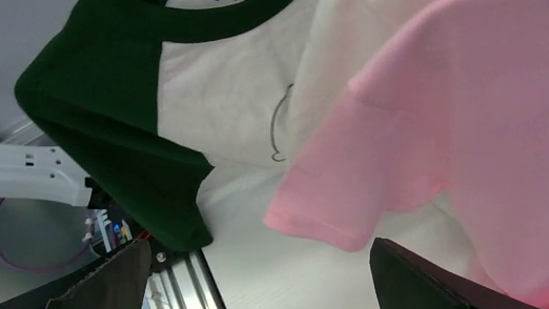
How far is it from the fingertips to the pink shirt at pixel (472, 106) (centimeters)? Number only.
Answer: 11.3
